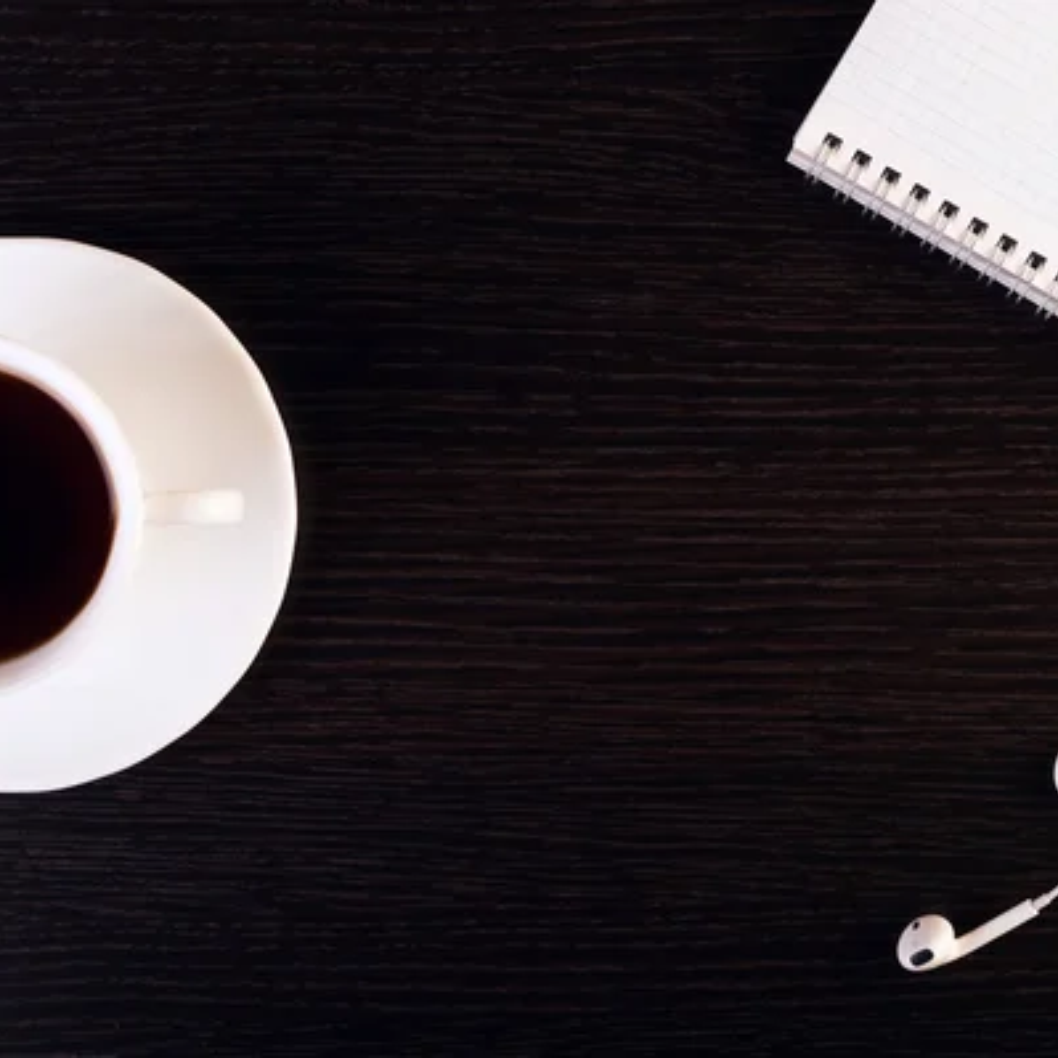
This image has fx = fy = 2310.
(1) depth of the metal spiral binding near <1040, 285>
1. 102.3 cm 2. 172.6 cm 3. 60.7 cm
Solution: 3.
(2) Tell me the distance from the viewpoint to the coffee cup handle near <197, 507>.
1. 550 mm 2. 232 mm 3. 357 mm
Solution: 1.
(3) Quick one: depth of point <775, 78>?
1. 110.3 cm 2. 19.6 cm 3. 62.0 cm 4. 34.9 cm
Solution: 3.
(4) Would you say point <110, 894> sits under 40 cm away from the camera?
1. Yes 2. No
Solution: 2.
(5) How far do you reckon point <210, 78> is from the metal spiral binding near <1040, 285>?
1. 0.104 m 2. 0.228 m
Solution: 2.
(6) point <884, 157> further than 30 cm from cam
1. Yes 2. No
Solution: 1.
